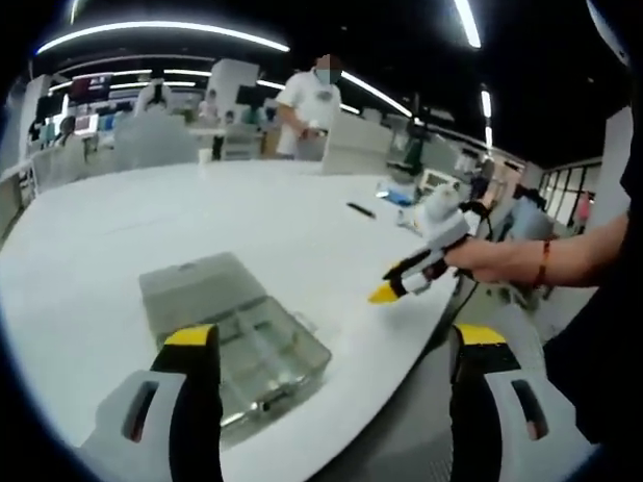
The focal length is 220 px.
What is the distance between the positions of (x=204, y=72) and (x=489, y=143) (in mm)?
6788

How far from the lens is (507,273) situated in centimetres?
22.4

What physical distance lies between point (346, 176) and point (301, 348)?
3.972ft

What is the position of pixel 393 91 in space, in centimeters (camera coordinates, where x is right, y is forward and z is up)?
(163.8, 406.0, 345.8)

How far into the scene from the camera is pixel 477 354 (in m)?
0.069

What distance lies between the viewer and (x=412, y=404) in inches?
7.96

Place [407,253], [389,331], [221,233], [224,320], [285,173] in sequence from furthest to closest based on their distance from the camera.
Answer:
[285,173] > [407,253] > [221,233] > [389,331] > [224,320]

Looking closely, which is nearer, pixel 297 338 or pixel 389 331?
pixel 297 338

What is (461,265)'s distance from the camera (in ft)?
0.838

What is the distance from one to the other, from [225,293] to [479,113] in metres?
5.638

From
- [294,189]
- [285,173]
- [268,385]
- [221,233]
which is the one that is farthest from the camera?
[285,173]

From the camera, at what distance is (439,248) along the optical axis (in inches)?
10.62

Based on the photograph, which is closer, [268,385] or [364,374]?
[268,385]

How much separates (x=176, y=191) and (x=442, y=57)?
4.088 m

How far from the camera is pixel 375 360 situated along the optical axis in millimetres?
265

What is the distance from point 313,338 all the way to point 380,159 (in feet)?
5.085

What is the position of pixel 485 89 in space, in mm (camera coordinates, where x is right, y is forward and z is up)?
(2966, 2457, 2763)

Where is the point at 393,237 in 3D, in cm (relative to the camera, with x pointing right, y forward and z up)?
(21.3, 63.0, 0.9)

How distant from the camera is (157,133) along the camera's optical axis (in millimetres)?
855

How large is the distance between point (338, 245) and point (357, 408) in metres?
0.375

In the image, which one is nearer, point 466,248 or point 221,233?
point 466,248

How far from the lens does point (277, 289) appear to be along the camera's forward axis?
35.4 centimetres

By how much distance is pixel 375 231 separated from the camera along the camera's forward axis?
64.2cm
